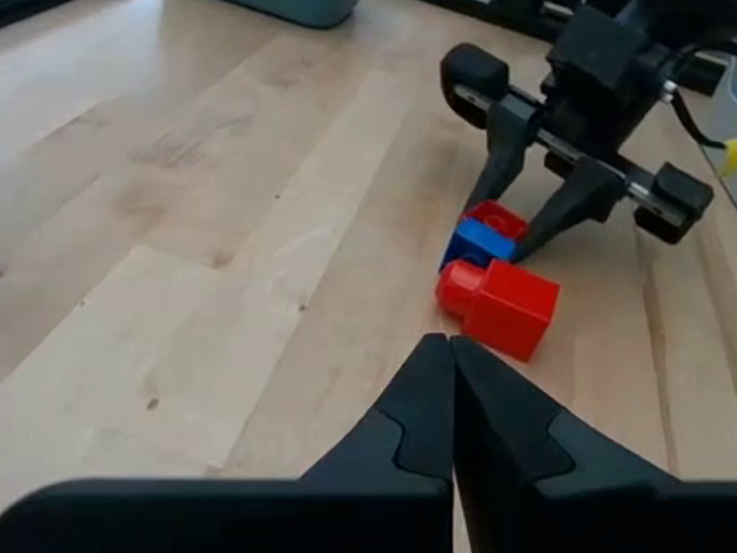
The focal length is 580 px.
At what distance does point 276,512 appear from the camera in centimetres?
3.5

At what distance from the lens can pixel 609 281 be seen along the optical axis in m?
0.358

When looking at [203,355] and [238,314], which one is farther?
[238,314]

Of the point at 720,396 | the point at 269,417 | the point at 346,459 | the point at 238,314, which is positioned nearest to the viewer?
the point at 346,459

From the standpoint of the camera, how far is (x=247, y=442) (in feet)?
0.759

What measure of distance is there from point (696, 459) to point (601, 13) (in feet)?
0.758

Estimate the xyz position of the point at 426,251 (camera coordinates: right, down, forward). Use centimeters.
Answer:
(3.5, -1.5, 34.2)

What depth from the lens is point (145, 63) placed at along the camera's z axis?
1.424 ft

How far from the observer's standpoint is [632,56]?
29.2cm

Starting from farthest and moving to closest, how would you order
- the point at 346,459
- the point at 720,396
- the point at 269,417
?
the point at 720,396, the point at 269,417, the point at 346,459

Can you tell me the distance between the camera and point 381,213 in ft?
1.181

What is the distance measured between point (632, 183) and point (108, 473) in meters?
0.303

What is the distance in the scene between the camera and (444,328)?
11.77 inches

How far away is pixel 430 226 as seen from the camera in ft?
1.185

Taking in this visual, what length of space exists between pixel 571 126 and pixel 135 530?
0.356 meters

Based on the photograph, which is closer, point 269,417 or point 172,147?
point 269,417

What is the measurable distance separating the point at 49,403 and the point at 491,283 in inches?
7.71

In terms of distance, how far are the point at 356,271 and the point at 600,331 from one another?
141 mm

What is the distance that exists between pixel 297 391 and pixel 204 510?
0.223 metres

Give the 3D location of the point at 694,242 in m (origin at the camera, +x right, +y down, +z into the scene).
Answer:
(0.240, -0.025, 0.415)

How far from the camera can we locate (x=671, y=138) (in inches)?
21.57

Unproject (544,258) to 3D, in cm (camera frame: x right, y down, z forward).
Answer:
(11.2, -1.1, 36.3)

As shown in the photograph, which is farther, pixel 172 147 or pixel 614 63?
pixel 172 147
